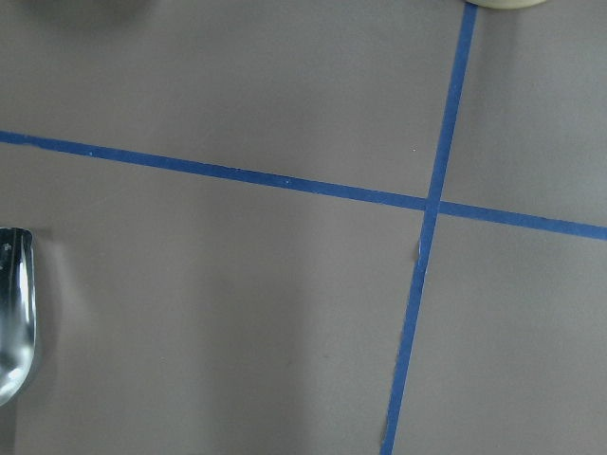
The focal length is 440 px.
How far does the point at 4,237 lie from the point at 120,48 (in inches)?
7.41

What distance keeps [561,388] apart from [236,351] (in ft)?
0.877

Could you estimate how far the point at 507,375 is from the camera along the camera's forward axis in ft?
1.166

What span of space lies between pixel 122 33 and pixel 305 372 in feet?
1.049

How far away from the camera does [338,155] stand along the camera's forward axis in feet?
1.160

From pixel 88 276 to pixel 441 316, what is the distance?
0.300m

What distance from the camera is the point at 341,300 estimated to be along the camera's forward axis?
0.362 m

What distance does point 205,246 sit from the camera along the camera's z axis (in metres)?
0.368

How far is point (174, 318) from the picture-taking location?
375 mm

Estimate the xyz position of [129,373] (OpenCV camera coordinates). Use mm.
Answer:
(-153, 129, 382)

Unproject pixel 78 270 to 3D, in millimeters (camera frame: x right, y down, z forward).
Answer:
(-196, 39, 379)

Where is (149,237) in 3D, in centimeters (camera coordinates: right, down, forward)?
(-13.2, 1.0, 37.2)

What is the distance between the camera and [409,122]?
0.347 meters

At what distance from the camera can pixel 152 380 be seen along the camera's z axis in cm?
38.1

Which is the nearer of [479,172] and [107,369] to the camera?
[479,172]

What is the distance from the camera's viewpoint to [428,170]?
34.9 centimetres

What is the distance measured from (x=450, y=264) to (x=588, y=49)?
0.637 ft

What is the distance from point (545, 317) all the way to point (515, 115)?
0.531 ft

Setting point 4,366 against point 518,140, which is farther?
point 4,366

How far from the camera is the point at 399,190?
352 millimetres

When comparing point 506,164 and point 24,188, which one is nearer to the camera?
point 506,164
